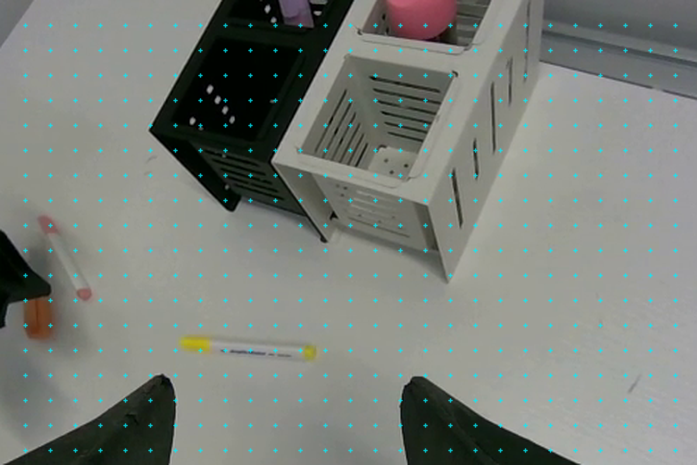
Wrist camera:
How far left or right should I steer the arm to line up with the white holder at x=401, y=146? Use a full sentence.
Measured left/right from the fingertips, the white holder at x=401, y=146 sits 3.5 in right.
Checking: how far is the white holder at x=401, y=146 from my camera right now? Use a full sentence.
From where the picture was taken, the white holder at x=401, y=146 is about 17.4 in away.
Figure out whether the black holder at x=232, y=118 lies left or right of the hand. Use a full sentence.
Aligning the TCP with the black holder at x=232, y=118 requires a shift to the left.
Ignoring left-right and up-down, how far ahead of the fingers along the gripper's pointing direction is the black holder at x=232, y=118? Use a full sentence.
The fingertips would draw level with the black holder at x=232, y=118 after a forward move of 13.2 in.
